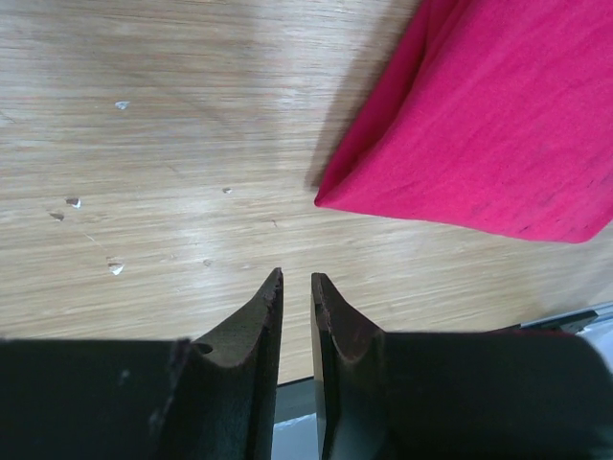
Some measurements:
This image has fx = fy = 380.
The lateral shift required before the jaws line up with the cloth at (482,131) is 8.3 centimeters right.
Depth-wise, along the approach, the cloth lies in front of the fingers by 6.0 centimeters.
